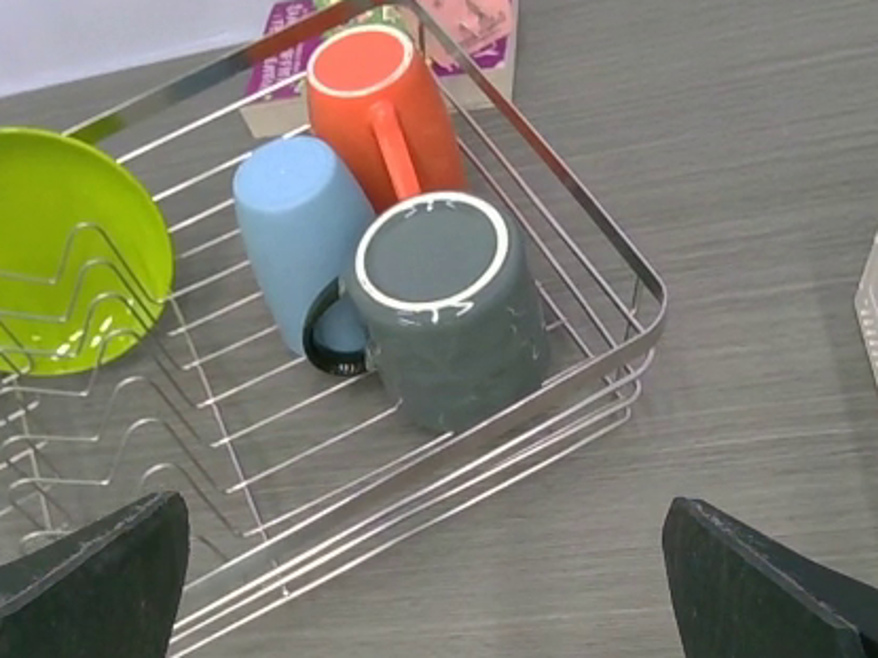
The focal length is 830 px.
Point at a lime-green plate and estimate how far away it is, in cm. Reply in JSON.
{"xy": [7, 218], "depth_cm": 46.1}
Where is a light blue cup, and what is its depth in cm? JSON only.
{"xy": [303, 214], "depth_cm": 38.4}
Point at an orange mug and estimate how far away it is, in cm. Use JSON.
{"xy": [375, 98], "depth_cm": 41.4}
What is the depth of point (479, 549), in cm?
42.1
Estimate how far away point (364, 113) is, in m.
0.42
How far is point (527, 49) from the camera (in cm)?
59.6
